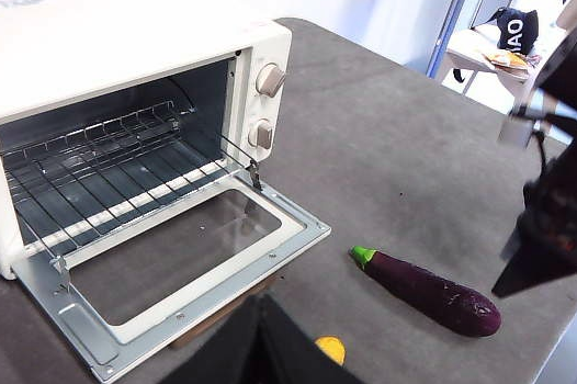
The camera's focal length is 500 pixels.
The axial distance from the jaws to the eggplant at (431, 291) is 36.2 centimetres.
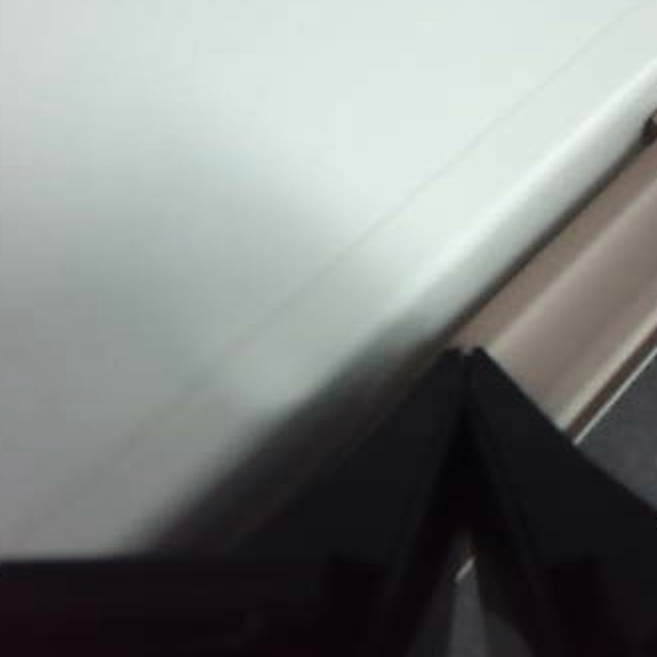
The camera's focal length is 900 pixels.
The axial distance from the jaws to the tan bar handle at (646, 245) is 3.5 centimetres.
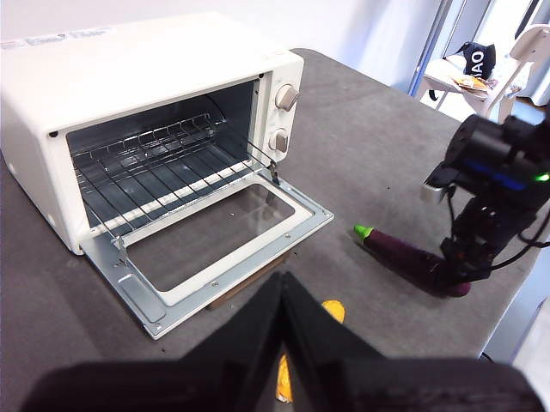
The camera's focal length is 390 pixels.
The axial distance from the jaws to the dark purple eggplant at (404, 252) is 37.6 centimetres.
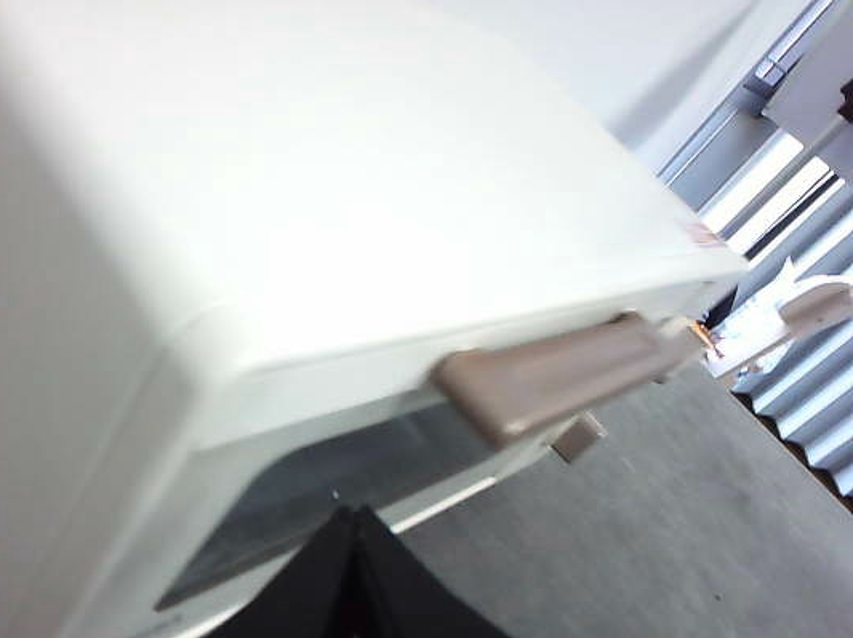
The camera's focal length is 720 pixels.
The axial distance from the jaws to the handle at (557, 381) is 9.6 centimetres.
